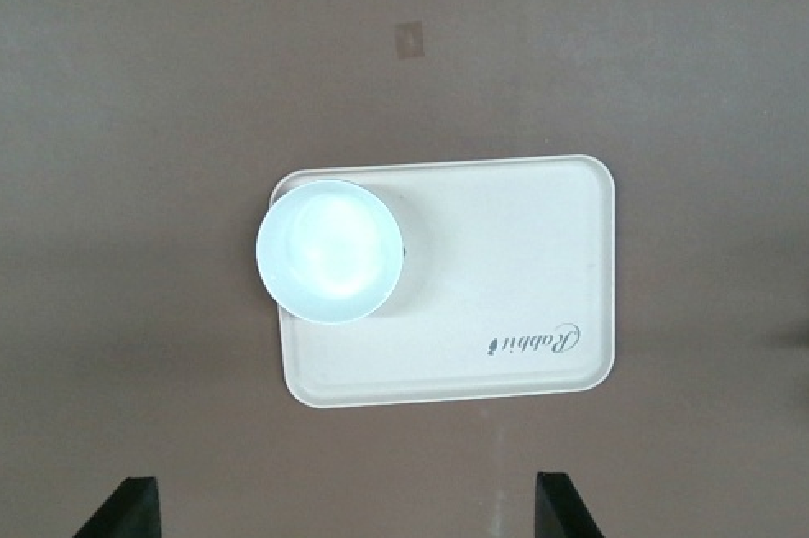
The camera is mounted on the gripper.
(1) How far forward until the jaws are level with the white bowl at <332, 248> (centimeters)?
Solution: The white bowl at <332, 248>: 39.0cm.
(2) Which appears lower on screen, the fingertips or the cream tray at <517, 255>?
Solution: The fingertips are lower in the 2D image.
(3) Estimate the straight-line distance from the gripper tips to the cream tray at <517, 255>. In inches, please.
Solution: The gap is 17.1in.
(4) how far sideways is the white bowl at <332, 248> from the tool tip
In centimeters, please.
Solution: About 4.1cm left.
